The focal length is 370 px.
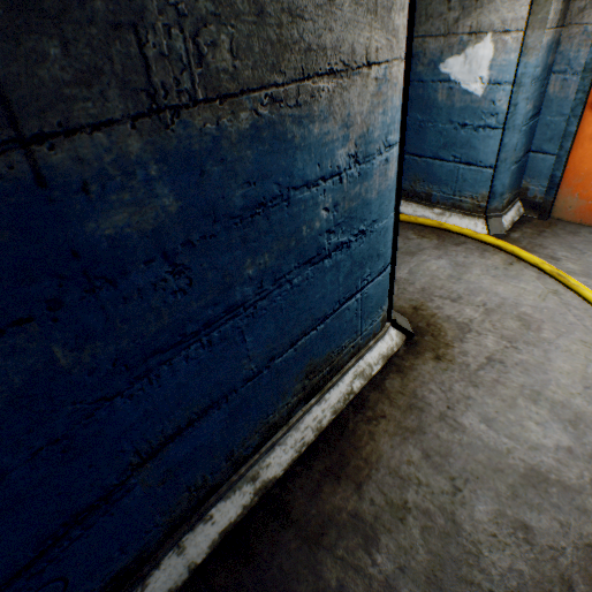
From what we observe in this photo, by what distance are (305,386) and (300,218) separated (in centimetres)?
87

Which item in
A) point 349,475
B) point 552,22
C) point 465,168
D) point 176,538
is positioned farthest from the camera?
point 465,168

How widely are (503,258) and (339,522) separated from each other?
2.50 m

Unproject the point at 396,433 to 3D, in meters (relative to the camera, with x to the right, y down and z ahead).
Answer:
(0.52, 0.69, 1.90)

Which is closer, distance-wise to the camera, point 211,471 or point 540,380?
point 211,471

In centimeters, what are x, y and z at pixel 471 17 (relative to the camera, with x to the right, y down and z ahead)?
(134, -212, 266)

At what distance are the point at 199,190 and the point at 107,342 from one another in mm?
460

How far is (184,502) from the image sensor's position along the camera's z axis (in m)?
1.45

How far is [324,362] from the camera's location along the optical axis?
1.86 metres

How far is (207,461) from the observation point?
4.80ft

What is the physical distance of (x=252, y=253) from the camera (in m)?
1.22

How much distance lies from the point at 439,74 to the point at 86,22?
3.15 meters

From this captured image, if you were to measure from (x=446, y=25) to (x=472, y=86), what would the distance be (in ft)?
1.69

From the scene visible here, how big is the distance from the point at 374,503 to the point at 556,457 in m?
0.89

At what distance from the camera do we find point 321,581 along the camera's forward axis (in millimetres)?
1451

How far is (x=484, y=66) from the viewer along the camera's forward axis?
9.05ft

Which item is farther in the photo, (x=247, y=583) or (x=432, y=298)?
(x=432, y=298)

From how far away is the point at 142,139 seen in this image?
83 cm

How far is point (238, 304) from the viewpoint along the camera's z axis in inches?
49.7

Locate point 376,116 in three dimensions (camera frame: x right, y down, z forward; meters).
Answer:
(0.32, -0.72, 1.43)

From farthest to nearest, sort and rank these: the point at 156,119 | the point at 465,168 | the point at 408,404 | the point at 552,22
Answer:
the point at 465,168 → the point at 552,22 → the point at 408,404 → the point at 156,119

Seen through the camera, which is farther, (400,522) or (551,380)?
(551,380)

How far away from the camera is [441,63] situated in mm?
2955
